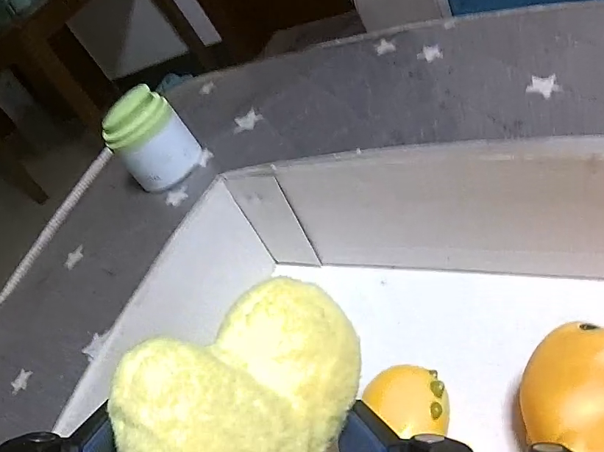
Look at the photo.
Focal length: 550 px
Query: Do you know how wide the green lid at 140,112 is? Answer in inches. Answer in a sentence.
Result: The breadth of the green lid at 140,112 is about 2.3 in.
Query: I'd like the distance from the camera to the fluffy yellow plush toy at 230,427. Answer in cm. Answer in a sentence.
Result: The fluffy yellow plush toy at 230,427 sits 11.3 cm from the camera.
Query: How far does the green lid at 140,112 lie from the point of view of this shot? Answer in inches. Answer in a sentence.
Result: The green lid at 140,112 appears at a camera distance of 16.5 in.
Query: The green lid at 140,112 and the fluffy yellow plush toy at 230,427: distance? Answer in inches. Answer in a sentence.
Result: Going straight from the green lid at 140,112 to the fluffy yellow plush toy at 230,427 covers 14.0 in.
